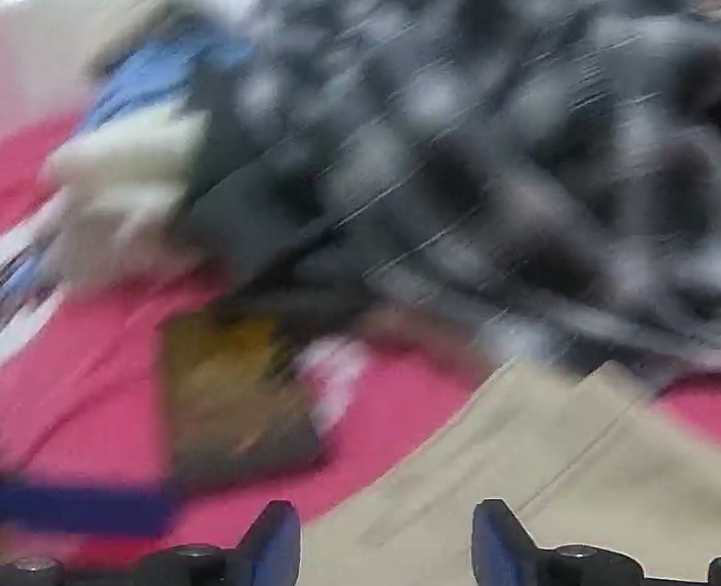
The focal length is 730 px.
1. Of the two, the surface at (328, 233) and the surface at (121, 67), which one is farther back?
The surface at (121, 67).
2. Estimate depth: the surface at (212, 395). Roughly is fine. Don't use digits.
Three hundred forty-seven millimetres.
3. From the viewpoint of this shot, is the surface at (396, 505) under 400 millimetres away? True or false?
True.
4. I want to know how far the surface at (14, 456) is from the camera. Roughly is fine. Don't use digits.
Three hundred forty-four millimetres.
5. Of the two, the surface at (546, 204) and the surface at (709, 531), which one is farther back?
The surface at (546, 204).
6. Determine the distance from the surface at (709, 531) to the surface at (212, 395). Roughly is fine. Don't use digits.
Two hundred thirty-three millimetres.
